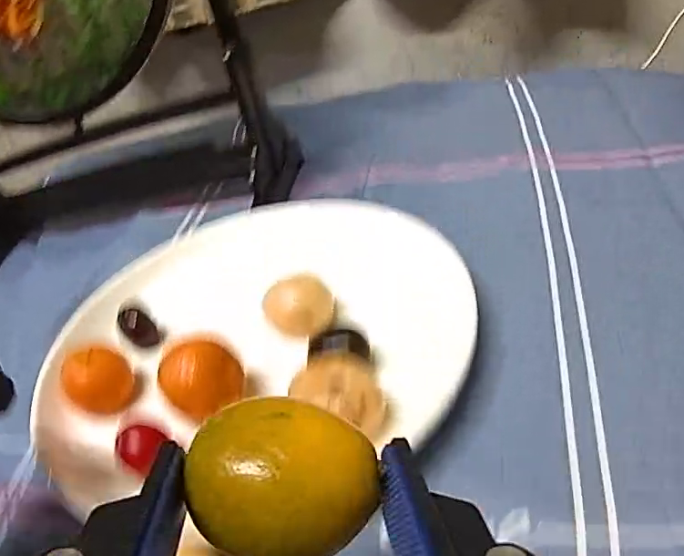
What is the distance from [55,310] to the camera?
42.1 cm

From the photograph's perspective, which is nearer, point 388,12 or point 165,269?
point 165,269

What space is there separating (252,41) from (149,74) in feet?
0.838

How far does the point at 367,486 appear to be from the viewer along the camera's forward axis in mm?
106

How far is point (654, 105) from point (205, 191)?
435mm

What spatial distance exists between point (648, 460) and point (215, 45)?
1102mm

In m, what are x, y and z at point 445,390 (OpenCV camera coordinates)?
(0.045, 0.047, 0.232)

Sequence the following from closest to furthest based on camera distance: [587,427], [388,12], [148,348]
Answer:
[587,427]
[148,348]
[388,12]

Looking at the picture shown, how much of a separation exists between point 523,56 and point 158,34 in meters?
0.769

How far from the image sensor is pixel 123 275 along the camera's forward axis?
37.3 centimetres

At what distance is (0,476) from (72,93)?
0.339 meters

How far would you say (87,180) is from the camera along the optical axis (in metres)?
0.507

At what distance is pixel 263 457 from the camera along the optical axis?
0.331 ft

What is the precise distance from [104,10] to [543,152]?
0.373m

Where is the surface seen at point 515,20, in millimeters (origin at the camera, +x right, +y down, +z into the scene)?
(327, -476, 928)

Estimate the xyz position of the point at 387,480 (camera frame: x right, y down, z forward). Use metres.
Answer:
(0.010, 0.041, 0.108)

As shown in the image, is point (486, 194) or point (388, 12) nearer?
point (486, 194)

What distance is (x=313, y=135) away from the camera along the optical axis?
0.555m

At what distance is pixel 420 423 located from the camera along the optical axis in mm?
224

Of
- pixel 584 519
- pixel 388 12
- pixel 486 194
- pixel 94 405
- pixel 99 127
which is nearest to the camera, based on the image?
pixel 584 519

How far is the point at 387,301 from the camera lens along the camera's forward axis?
32.3cm

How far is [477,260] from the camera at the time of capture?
332 millimetres

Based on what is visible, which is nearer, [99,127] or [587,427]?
[587,427]
